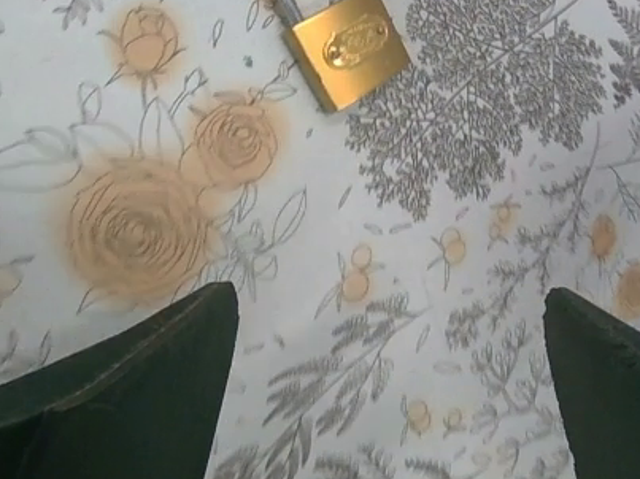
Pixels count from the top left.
The small brass padlock stays still: does the gripper need to go right to line up with it? (Y/N)
Answer: N
On which side of the gripper does the silver shackle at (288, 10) appear in the picture, right or left?
Answer: left
If the camera-carrying gripper advances 200 millimeters, do the fingertips stop short of the point even with the small brass padlock? (Y/N)
Answer: N
